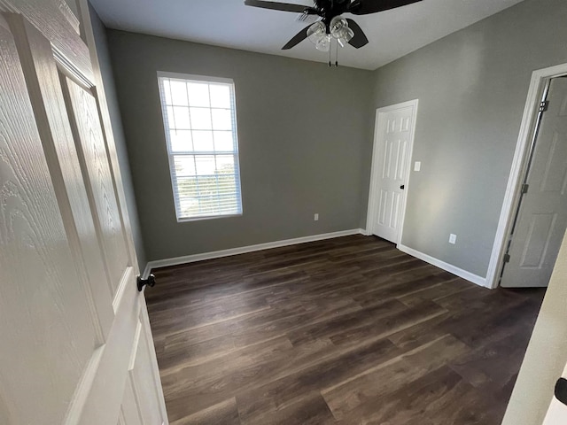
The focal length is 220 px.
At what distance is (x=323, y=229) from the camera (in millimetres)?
3844

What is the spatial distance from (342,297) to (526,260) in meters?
1.99

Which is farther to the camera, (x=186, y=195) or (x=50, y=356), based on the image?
(x=186, y=195)

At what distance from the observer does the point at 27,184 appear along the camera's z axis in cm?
31

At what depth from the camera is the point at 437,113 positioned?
269 cm

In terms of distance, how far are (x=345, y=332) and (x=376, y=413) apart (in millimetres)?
584

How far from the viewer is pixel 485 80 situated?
7.32 feet

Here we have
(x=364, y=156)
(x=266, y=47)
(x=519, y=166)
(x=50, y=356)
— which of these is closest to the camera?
(x=50, y=356)

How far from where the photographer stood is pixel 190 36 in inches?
95.3

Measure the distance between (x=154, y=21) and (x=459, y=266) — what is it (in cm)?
424

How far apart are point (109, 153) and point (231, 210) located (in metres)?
2.44

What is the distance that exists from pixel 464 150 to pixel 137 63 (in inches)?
147

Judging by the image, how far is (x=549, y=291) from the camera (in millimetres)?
554

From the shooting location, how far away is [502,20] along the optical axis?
6.73 ft

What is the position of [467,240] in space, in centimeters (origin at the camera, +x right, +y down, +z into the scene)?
(213, 32, 254)

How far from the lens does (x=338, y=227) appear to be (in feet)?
13.0

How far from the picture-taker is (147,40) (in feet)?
7.79

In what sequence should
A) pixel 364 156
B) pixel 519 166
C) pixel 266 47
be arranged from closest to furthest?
pixel 519 166, pixel 266 47, pixel 364 156

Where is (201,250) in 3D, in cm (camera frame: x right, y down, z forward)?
(-115, 53, 309)

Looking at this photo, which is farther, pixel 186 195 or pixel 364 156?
pixel 364 156

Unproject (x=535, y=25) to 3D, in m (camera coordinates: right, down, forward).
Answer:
(2.15, -1.60, 1.88)

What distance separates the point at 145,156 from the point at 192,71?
1146 mm
